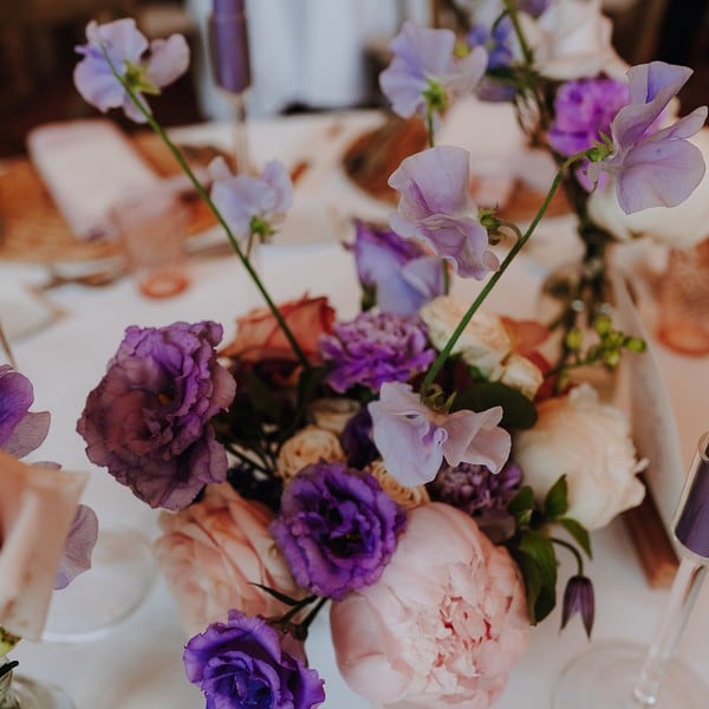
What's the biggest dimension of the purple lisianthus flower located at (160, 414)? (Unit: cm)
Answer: Around 8.3 centimeters.
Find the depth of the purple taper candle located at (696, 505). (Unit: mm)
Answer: Around 605 millimeters.
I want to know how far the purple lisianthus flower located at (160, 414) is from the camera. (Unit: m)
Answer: Around 0.597 meters.
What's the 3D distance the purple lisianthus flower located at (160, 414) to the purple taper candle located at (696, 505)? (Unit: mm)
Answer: Around 251 millimeters.
